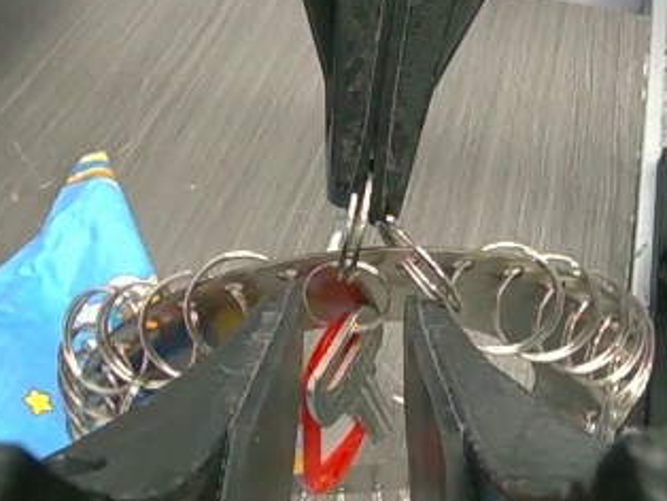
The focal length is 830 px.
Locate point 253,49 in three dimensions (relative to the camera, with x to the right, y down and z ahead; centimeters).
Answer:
(-5.3, -13.4, 55.3)

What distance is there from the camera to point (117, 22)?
57.2 centimetres

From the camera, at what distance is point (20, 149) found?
0.489 metres

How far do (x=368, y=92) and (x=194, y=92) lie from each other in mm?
402

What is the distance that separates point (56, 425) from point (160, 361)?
0.623 feet

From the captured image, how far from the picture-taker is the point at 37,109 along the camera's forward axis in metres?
0.511

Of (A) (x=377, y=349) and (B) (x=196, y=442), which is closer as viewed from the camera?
(B) (x=196, y=442)

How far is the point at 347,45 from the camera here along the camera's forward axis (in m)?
0.137

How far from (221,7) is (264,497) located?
52.9cm

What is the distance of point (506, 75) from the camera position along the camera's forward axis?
540mm

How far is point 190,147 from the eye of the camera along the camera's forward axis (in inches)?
19.33

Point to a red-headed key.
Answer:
(330, 419)

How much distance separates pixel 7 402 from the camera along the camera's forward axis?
13.45 inches

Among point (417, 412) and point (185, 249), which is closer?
point (417, 412)

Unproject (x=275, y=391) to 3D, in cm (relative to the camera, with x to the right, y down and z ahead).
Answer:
(-0.7, 1.8, 10.8)

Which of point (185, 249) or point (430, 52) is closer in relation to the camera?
point (430, 52)

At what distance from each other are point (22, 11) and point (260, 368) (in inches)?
21.49

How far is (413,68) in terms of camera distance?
13.8cm
